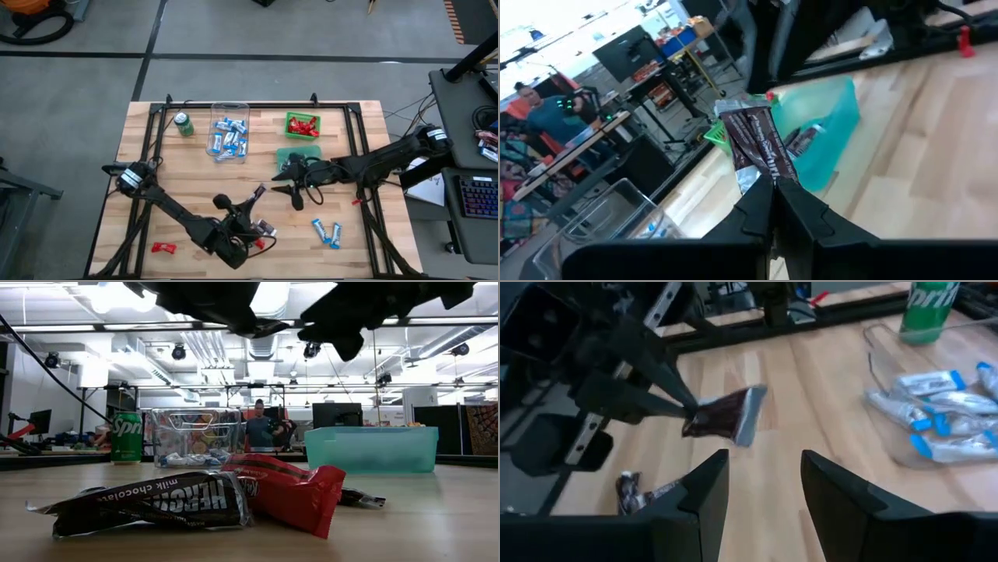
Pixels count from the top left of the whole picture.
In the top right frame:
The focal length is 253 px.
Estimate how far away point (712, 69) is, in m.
4.463
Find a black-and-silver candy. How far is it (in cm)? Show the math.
Position in the image: (757, 144)
Edges: (732, 149), (778, 134)
Size in pixels = √((778 − 732)² + (149 − 134)²) = 48 px
True size ≈ 2.6 cm
Depth = focal length × true size / size in pixels = 253 × 2.6 / 48 = 13.7 cm
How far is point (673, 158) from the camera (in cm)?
322.4
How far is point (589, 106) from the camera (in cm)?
291.7
